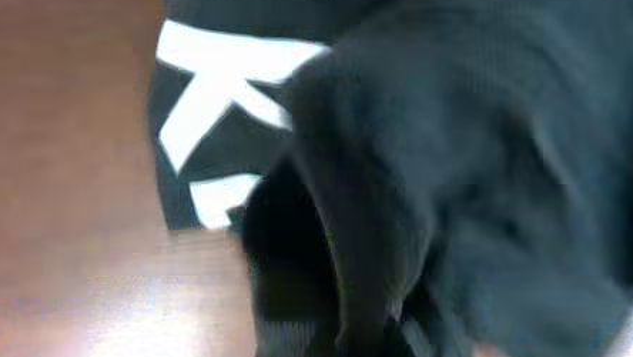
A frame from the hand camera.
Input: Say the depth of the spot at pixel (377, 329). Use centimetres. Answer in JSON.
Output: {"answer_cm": 8.1}
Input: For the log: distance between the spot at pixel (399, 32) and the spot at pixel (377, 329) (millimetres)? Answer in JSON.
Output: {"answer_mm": 121}
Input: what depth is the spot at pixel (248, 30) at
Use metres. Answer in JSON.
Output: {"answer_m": 0.166}
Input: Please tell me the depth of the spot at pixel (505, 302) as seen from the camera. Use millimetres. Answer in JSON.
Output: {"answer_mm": 211}
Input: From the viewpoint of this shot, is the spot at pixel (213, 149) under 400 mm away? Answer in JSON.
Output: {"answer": true}
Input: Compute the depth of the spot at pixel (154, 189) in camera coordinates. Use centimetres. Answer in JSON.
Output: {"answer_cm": 25.9}
